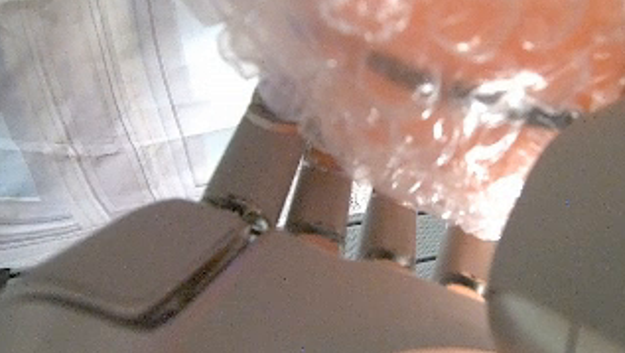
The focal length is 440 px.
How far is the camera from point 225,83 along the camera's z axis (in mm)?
502

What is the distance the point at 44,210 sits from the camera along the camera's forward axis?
0.601m

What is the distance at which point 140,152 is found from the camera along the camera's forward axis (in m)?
0.555

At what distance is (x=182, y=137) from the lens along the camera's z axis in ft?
1.798

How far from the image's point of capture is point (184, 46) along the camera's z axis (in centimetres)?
46.3

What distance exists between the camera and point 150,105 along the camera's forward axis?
50.9 centimetres

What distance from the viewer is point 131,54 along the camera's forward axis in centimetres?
47.1
